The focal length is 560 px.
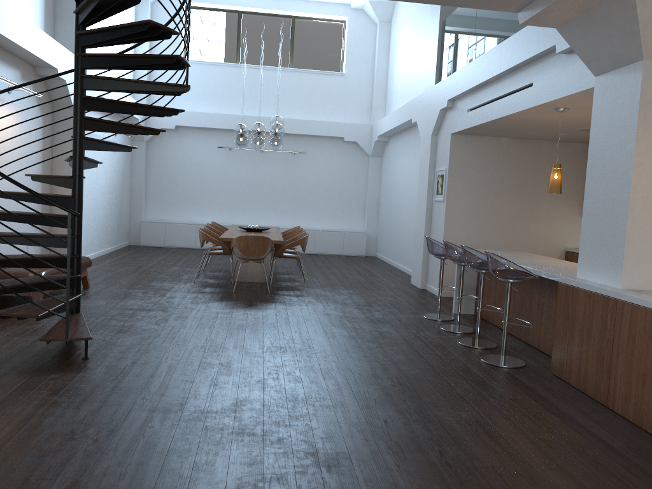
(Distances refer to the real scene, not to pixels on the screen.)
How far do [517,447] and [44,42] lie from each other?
288 inches

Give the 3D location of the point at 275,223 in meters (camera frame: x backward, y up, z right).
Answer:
(-14.56, 0.55, -1.31)

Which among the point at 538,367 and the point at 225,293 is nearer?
the point at 538,367

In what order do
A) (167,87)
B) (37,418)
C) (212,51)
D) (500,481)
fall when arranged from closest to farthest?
(500,481) → (37,418) → (167,87) → (212,51)

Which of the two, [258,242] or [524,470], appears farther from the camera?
[258,242]

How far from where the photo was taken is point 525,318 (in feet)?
19.8

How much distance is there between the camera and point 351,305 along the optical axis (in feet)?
24.8

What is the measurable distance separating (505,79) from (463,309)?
2934mm

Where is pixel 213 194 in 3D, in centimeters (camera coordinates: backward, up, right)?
(-1433, 127, -285)

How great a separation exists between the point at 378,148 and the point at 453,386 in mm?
10372

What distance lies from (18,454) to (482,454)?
2510mm

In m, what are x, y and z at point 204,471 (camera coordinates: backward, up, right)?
(-2.85, -1.15, -0.61)

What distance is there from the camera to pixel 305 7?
46.5 ft

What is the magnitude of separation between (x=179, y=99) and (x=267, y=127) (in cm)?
231

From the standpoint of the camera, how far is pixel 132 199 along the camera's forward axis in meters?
13.8

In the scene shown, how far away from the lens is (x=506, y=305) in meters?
5.16

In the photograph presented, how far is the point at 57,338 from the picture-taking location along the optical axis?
448 cm

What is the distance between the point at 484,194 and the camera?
28.6 feet

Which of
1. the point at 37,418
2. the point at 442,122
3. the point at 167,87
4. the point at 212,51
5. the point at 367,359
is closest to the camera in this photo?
the point at 37,418

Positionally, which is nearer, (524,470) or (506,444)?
(524,470)

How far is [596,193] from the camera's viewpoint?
181 inches

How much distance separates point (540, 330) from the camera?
5710mm

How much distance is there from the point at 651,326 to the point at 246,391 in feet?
9.09
